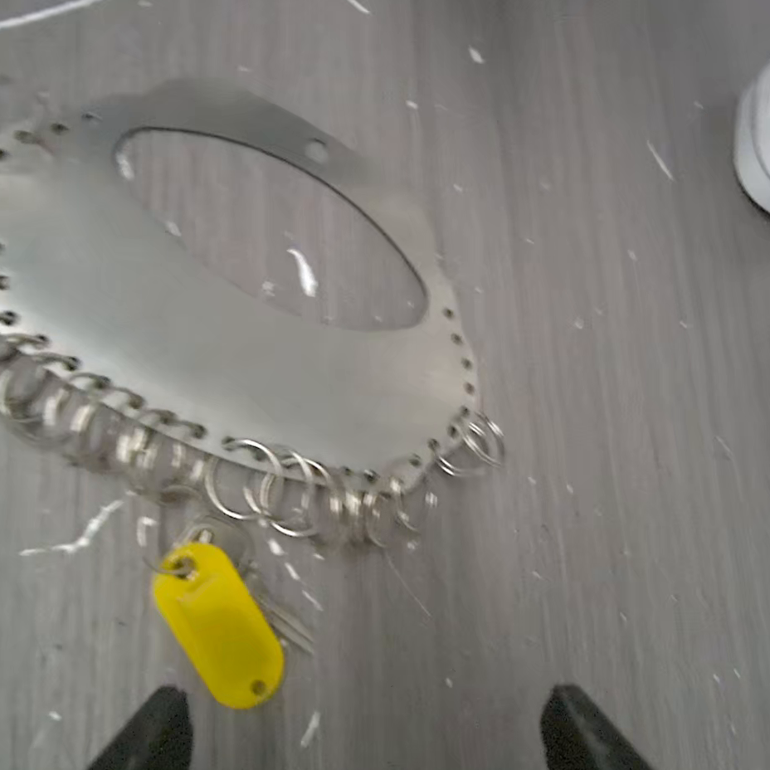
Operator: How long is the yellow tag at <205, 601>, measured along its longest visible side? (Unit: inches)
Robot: approx. 1.9 in
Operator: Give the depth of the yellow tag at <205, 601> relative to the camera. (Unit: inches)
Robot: approx. 6.3 in
